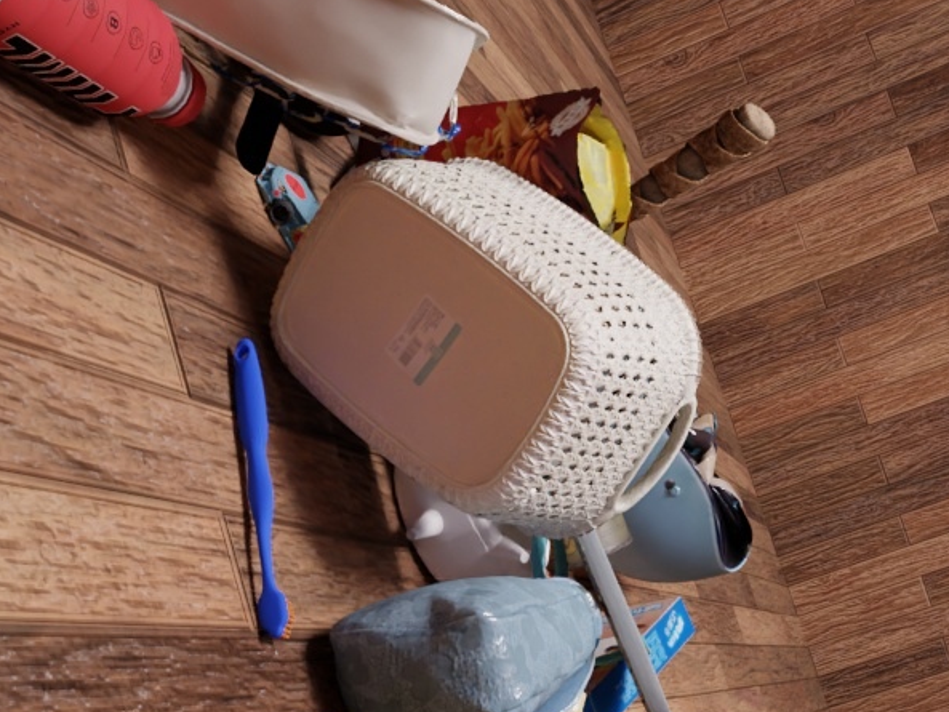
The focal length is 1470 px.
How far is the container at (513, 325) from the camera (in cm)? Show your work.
Endpoints: (311, 221), (666, 470)
Actual span ≈ 25.9 cm
Apparent span = sqrt((666 - 311)^2 + (470 - 221)^2) = 434 px
Distance from the camera = focal length * actual span / apparent span = 1470 * 25.9 / 434 = 87.7 cm
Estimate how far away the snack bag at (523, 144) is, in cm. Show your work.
Endpoints: (419, 154), (623, 239)
Actual span ≈ 14.7 cm
Apparent span = sqrt((623 - 419)^2 + (239 - 154)^2) = 221 px
Distance from the camera = focal length * actual span / apparent span = 1470 * 14.7 / 221 = 97.8 cm
